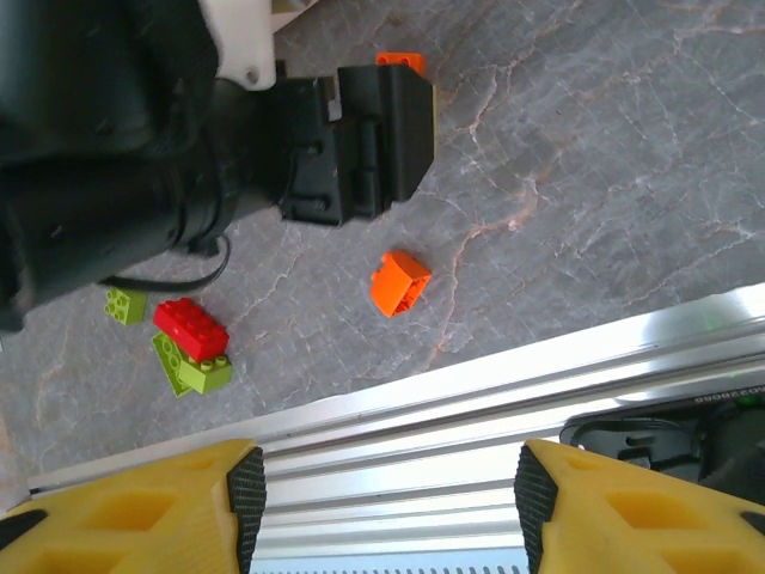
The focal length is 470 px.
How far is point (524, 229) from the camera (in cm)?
28.7
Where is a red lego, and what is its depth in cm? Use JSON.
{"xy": [182, 319], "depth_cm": 40.9}
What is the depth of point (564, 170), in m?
0.271
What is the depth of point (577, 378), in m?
0.286
